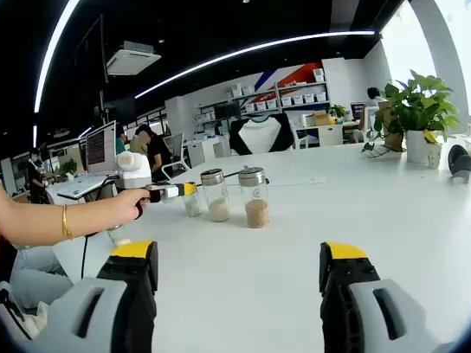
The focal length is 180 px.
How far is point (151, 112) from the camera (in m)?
5.643
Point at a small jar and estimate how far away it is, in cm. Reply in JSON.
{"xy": [212, 179], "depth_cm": 40.3}
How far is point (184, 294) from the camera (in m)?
0.210
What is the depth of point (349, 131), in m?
2.484
